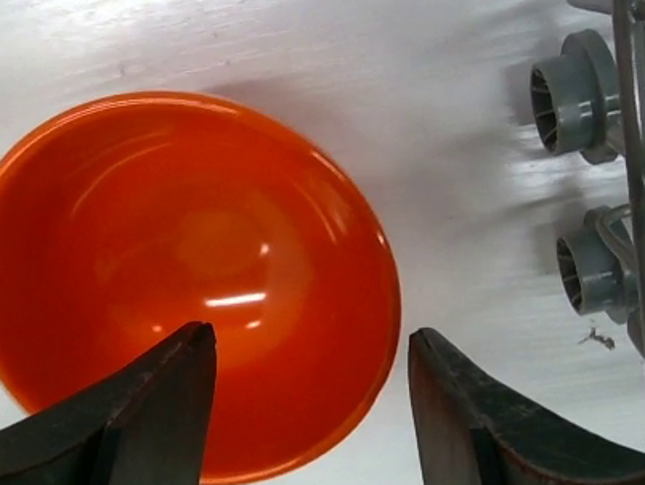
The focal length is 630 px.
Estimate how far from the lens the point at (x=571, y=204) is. 20.1 centimetres.
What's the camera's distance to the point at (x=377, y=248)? 15.2 centimetres.
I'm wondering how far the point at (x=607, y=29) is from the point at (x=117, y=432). 17.0 centimetres.
